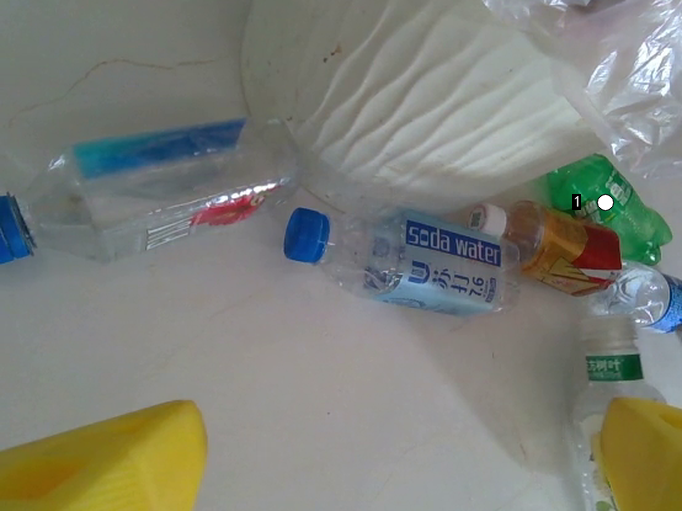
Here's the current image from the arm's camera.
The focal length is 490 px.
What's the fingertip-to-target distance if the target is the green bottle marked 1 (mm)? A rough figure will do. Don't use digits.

Three hundred seventy-eight millimetres.

